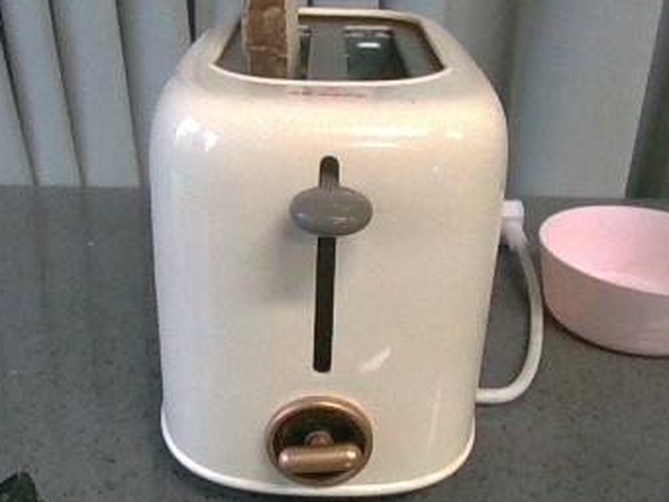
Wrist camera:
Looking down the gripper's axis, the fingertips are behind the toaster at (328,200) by 13.7 cm.
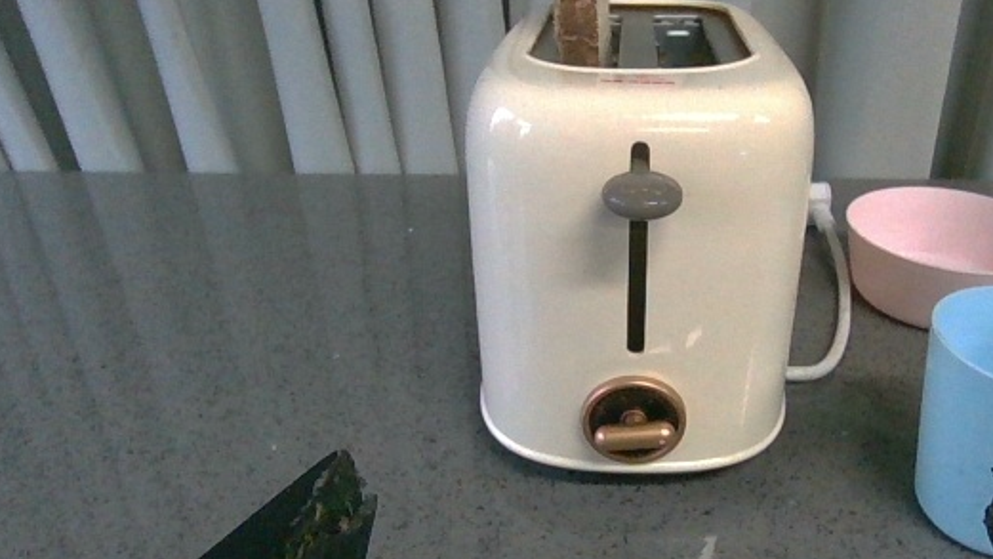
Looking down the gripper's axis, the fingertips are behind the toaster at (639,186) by 13.8 cm.
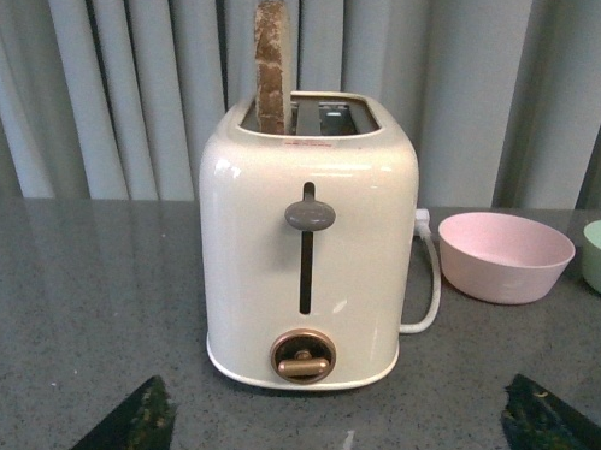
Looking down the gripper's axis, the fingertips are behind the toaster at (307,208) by 13.7 cm.
